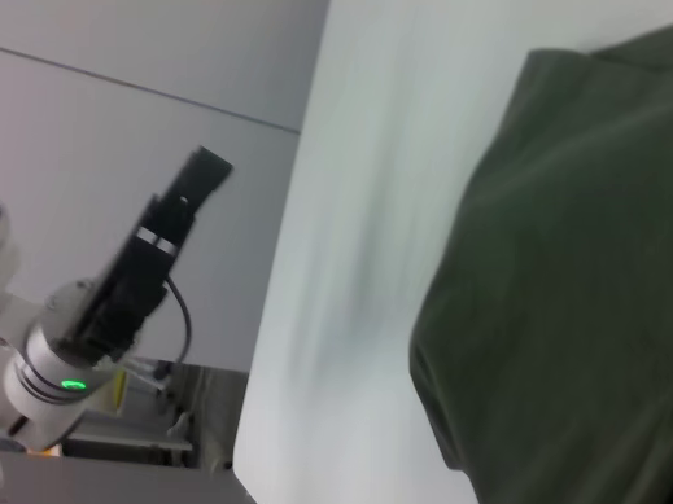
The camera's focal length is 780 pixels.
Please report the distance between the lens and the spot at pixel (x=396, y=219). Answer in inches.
Roughly 23.2 inches
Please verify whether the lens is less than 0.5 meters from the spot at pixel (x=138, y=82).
No
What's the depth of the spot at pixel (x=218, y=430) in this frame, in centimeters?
Roughly 344.9 centimeters
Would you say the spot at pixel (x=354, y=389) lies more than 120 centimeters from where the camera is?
No
